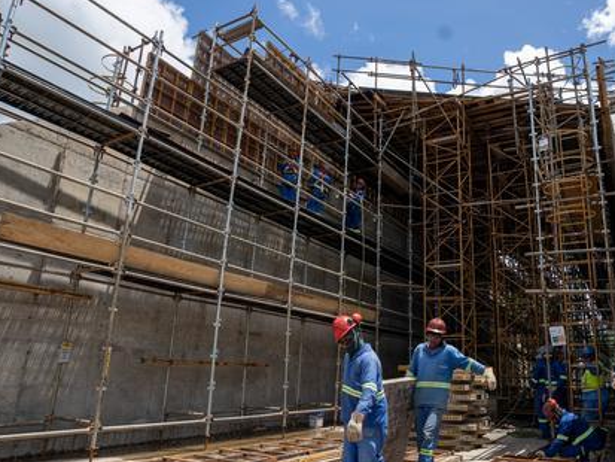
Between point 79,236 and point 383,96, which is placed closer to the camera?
point 79,236

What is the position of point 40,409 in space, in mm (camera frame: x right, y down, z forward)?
(-3931, 2674, 7738)

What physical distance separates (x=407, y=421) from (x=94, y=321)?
553 cm

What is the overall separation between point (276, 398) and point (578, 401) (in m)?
6.79

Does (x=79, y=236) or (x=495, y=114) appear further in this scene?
(x=495, y=114)

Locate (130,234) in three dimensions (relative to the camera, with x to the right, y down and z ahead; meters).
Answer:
(-2.94, 0.08, 8.70)

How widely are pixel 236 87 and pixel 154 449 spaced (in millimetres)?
7618

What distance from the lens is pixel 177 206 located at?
10.4 m

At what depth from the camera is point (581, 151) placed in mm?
10321

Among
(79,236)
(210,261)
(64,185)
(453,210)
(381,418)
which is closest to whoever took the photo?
(381,418)

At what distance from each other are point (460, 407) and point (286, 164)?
701 cm

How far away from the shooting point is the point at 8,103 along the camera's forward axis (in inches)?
316

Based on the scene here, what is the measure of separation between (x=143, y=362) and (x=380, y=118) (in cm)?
997

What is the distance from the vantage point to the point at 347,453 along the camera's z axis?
4.57 m

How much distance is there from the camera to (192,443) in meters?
9.25

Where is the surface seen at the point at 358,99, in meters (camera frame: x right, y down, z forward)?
(1.67, -4.20, 15.68)

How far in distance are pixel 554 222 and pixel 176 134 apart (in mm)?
8348

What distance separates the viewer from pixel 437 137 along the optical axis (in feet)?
52.0

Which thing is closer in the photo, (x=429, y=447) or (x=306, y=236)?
(x=429, y=447)

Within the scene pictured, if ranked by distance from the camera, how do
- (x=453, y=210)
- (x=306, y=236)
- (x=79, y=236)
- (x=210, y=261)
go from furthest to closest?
1. (x=453, y=210)
2. (x=306, y=236)
3. (x=210, y=261)
4. (x=79, y=236)

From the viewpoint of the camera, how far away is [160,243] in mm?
9407

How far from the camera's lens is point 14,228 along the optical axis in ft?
21.9

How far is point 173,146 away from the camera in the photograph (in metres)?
9.15
